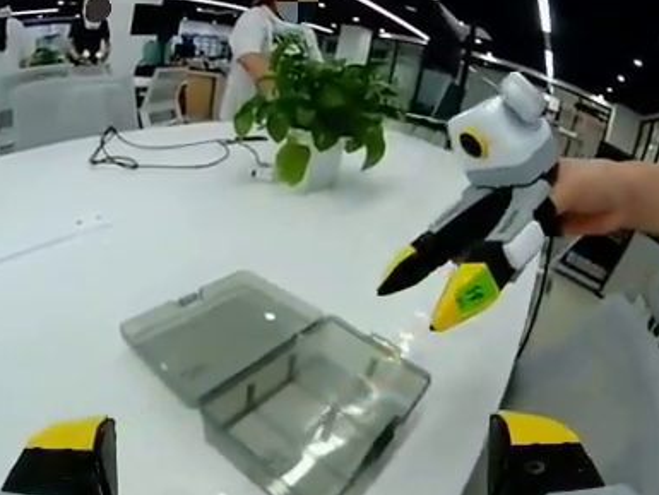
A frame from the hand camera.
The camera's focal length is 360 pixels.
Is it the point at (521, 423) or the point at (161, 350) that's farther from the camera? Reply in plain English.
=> The point at (161, 350) is more distant.
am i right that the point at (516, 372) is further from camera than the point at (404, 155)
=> No.
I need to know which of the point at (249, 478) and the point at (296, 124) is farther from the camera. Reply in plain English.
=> The point at (296, 124), by depth.
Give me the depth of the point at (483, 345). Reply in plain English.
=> I'd estimate 42.1 centimeters.
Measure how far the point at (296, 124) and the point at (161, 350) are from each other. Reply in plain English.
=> 53.1 centimeters or so.
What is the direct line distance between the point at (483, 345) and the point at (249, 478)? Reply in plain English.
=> Somewhere around 32.8 centimeters.
